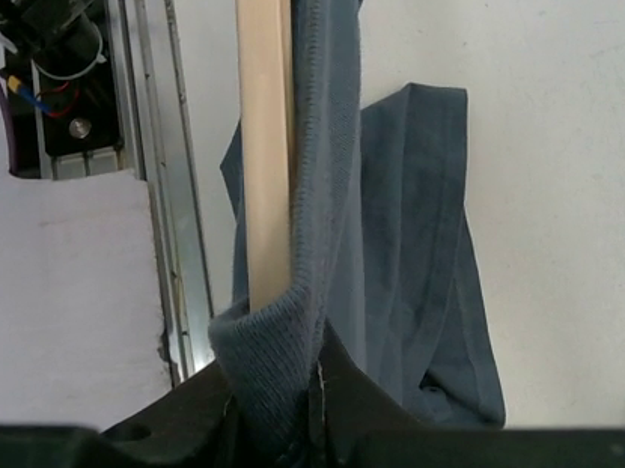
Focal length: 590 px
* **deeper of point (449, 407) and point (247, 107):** point (449, 407)
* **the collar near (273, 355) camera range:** 8.5 centimetres
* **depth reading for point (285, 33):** 8.6 centimetres
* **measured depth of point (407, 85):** 53.7 centimetres
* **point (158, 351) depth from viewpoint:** 49.5 centimetres
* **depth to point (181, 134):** 55.1 centimetres
